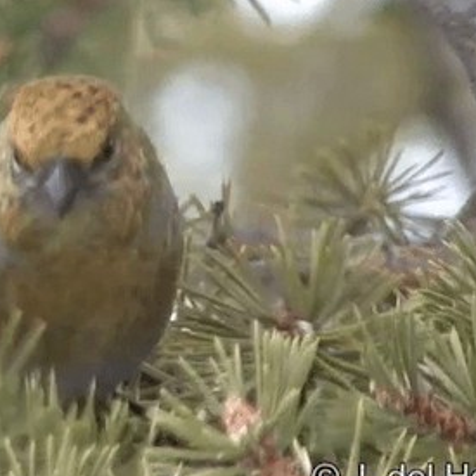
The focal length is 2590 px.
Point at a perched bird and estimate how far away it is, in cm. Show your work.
Pixel: (59, 236)
Edge pixels: (52, 77), (66, 398)
Apparent size = √((66 − 52)² + (398 − 77)²) = 321 px
True size ≈ 8.5 cm
Distance = focal length × true size / apparent size = 2590 × 8.5 / 321 = 68.6 cm
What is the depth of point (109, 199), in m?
0.692
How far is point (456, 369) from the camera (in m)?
0.579
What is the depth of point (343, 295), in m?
0.647
